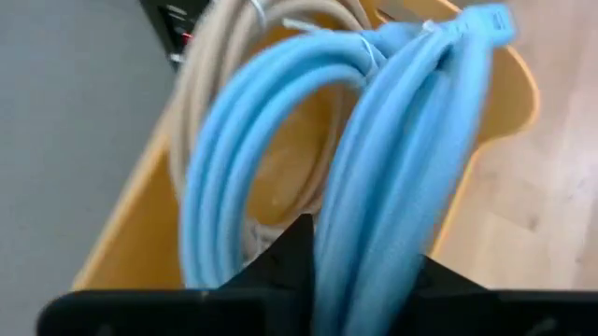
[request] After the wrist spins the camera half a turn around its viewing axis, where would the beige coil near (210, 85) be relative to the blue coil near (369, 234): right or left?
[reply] right
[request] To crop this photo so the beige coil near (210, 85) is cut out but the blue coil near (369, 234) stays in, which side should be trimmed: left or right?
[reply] left
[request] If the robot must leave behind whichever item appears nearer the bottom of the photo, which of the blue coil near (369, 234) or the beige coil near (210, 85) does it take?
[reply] the beige coil
